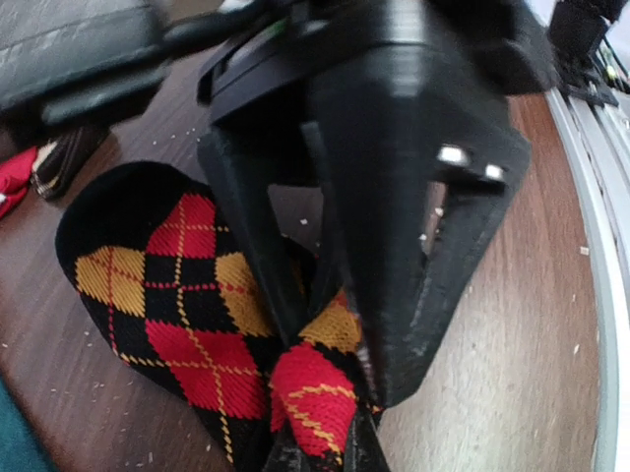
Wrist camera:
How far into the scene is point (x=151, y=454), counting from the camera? 4.0 inches.
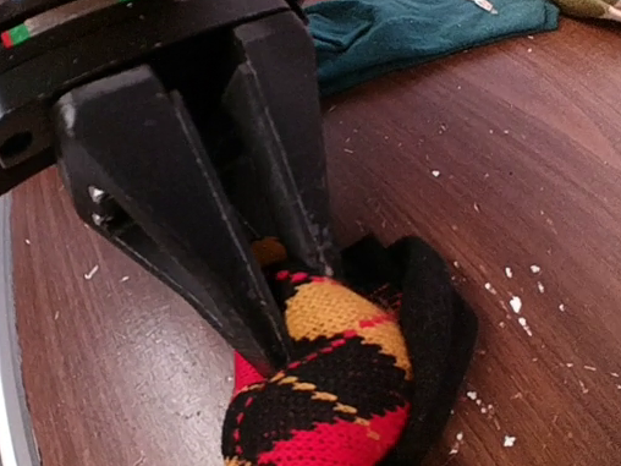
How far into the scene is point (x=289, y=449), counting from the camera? 2.8 inches.
